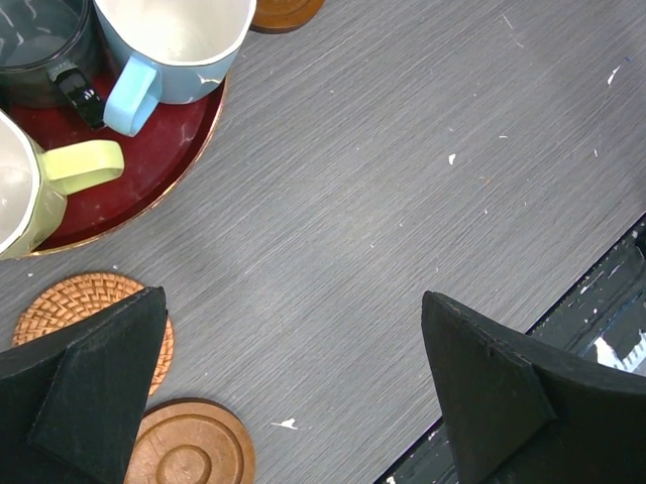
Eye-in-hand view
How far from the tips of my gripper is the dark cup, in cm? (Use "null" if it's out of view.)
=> 28
